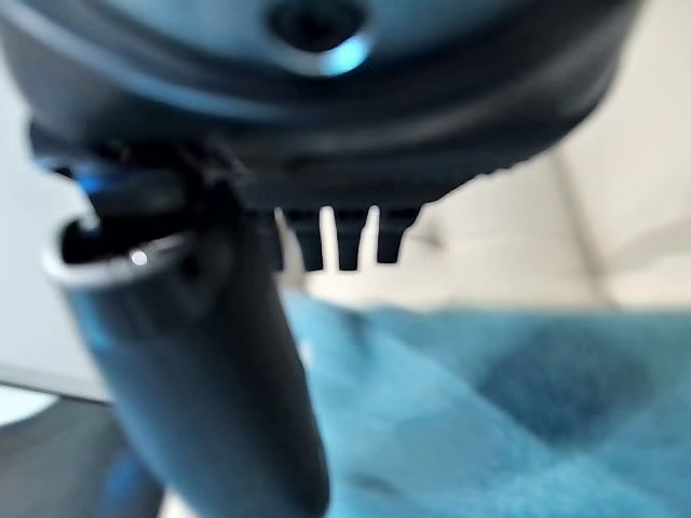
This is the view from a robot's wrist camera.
1. What's the depth of pixel (228,418) in this frame?
5.9 cm
2. For this image, determine the depth of pixel (81,71).
4.3 cm
3. What is the distance between the camera and pixel (302,390)?
7.4 cm
4. Is it pixel (185,461) or pixel (283,240) that's closer to the camera?
pixel (185,461)
